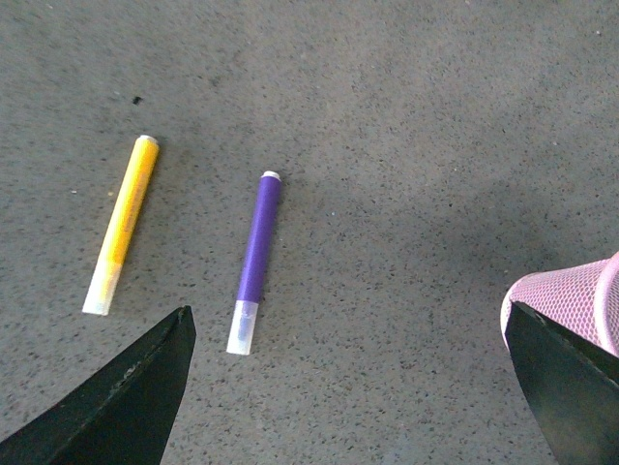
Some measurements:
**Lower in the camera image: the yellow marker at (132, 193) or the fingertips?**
the fingertips

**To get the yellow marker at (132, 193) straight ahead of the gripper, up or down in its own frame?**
down

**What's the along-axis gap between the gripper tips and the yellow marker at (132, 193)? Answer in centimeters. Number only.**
18

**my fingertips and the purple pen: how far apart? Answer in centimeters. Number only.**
18

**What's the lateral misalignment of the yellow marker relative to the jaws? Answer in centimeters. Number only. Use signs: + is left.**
+13

